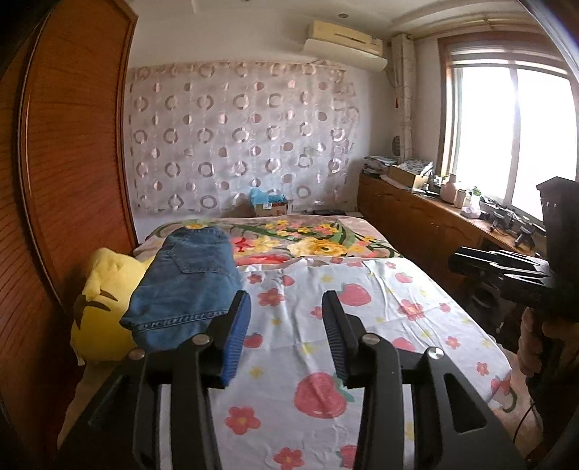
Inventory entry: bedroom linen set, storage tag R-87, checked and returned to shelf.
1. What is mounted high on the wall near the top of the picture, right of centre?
It is an air conditioner unit.
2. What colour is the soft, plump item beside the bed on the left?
The soft item on the left is yellow.
3. How far off is the cardboard box at pixel column 271, row 206 from whoever took this picture? Round it. Tell me briefly.
About 198cm.
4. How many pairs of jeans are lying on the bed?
One pair
5. What distance separates the yellow pillow at pixel column 105, row 304 from the camera? Round it. Tell me briefly.
Depth: 42cm.
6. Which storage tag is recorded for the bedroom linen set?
R-87
